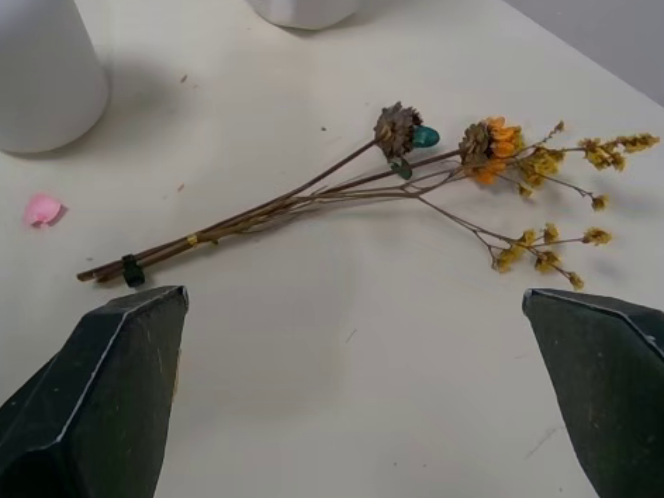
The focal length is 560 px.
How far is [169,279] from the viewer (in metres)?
0.254

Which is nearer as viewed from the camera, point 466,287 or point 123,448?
point 123,448

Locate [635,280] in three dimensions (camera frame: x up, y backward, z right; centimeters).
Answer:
(-1.5, -26.8, 14.4)

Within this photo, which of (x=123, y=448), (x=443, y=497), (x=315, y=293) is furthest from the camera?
(x=315, y=293)

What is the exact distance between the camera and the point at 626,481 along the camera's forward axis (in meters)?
0.076

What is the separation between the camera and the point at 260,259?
0.263 m

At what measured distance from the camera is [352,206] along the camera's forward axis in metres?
0.280

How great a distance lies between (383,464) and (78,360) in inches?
6.92

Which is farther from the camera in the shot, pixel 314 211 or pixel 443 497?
pixel 314 211

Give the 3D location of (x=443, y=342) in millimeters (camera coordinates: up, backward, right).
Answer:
(-41, -248, 49)

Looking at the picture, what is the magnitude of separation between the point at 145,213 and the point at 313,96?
11.7 cm

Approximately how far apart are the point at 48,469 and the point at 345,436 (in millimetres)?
179

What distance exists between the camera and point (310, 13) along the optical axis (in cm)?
33.0

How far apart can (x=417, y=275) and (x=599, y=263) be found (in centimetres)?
9.0

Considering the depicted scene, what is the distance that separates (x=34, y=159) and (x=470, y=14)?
0.282 m

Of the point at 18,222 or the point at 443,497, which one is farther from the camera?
the point at 18,222

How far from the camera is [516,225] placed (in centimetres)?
28.0

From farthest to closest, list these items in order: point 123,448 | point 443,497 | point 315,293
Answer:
point 315,293 > point 443,497 > point 123,448

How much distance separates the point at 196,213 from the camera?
273mm

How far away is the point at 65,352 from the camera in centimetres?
6.8

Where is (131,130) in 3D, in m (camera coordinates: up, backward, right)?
(0.064, -0.297, -0.108)

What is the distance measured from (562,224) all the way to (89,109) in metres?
0.247

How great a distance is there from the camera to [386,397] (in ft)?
0.766
